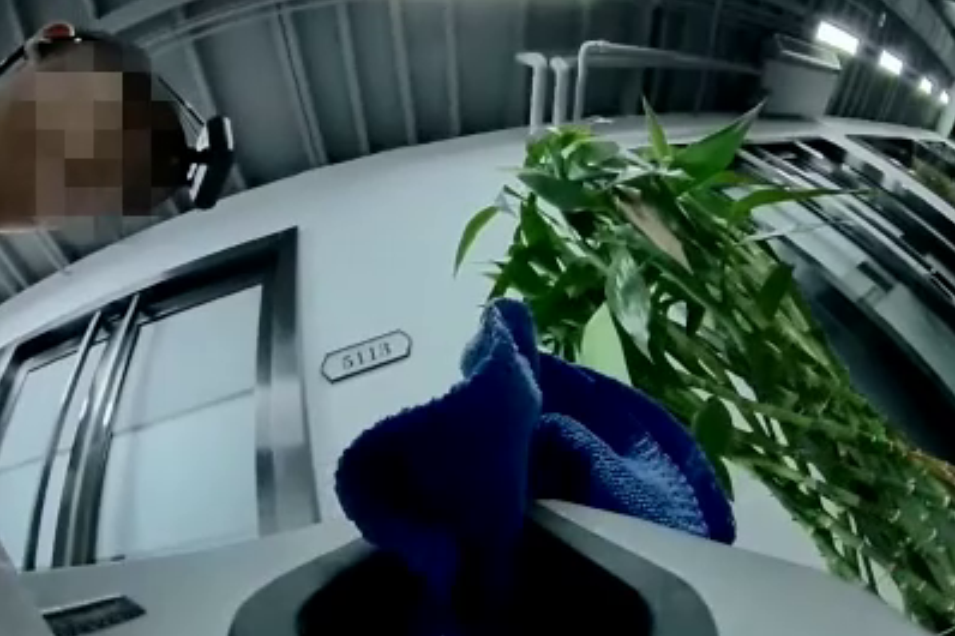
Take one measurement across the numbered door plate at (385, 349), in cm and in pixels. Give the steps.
Physical size ≈ 27.0 cm
Opposite edges: (323, 370), (412, 340)
Apparent size = √((412 - 323)² + (370 - 340)²) = 94 px
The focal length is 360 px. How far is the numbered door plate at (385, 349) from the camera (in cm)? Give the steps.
Distance from the camera = focal length × physical size / apparent size = 360 × 27.0 / 94 = 103.4 cm
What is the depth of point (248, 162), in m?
1.810
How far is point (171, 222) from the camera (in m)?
1.765
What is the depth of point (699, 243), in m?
0.419
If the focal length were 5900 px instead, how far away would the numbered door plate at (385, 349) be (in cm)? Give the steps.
Distance from the camera = focal length × physical size / apparent size = 5900 × 27.0 / 94 = 1694.7 cm
